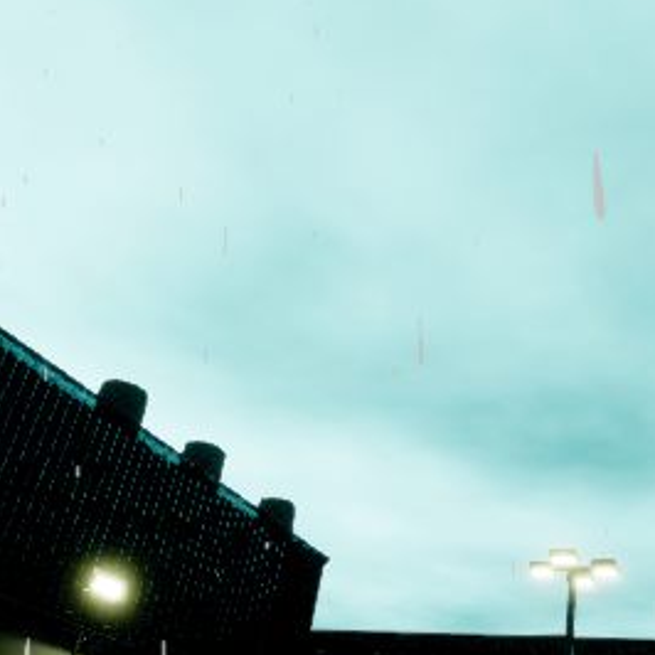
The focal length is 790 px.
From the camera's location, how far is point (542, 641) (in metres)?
30.7

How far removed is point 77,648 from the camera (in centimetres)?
947

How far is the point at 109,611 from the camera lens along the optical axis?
9877mm

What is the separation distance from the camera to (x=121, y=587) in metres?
9.91

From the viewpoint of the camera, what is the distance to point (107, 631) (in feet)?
32.3

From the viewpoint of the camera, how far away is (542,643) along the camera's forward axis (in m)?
30.6
